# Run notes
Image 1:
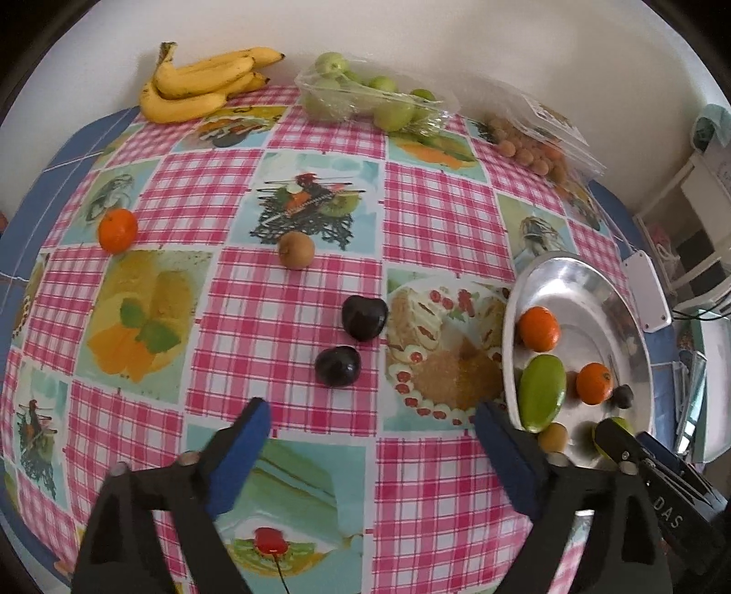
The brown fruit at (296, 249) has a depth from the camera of 16.8 centimeters.
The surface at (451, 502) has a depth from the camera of 14.7 centimeters.
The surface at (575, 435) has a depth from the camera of 18.0 centimeters.
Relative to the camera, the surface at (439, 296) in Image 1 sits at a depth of 20.0 centimeters.
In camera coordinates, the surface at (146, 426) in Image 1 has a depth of 12.9 centimeters.
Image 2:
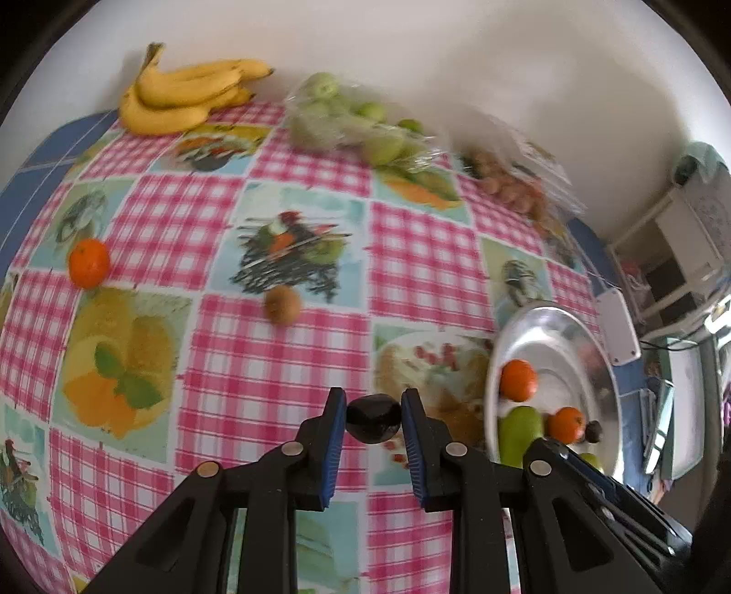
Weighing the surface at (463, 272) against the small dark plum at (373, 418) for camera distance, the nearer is the small dark plum at (373, 418).
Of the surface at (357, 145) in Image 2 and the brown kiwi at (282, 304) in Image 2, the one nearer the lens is the brown kiwi at (282, 304) in Image 2.
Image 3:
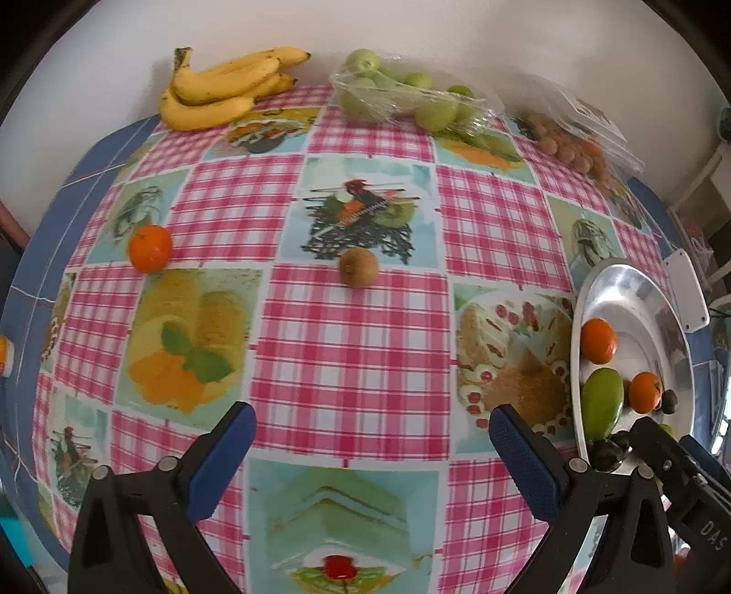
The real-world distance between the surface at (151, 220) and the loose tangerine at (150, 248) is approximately 7.7 centimeters.
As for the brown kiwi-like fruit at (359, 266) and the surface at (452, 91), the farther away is the surface at (452, 91).
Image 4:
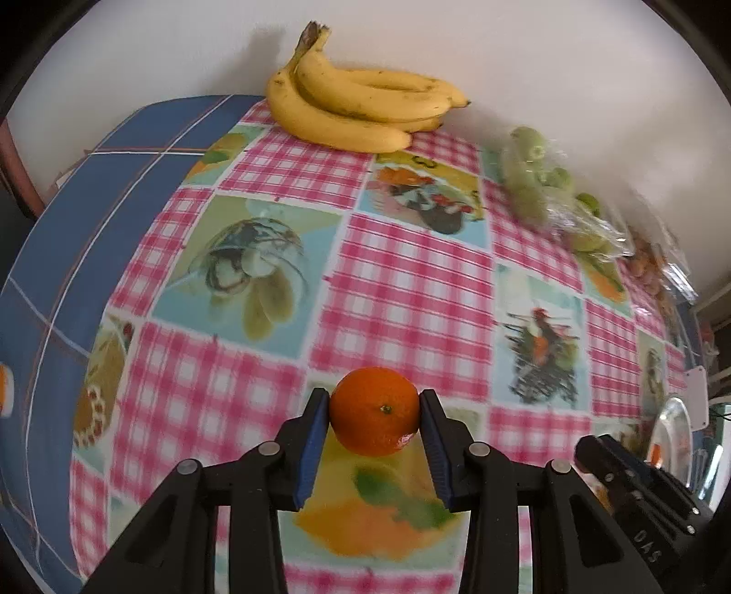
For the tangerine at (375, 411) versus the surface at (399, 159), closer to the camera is the tangerine at (375, 411).
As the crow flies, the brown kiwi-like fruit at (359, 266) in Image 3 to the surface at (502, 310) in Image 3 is 10.5 centimeters.
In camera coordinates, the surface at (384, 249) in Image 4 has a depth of 19.8 centimeters.
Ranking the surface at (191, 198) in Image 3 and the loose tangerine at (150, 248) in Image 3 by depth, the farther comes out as the surface at (191, 198) in Image 3.
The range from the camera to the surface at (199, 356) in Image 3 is 15.8 centimeters.
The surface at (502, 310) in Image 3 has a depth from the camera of 18.2 centimeters.
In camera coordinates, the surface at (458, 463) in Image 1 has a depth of 15.9 centimeters.
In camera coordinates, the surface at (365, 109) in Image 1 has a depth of 23.5 centimeters.
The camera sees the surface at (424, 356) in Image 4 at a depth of 17.5 centimeters.
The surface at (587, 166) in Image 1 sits 25.0 centimeters from the camera.
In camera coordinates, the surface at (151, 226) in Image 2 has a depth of 17.2 centimeters.
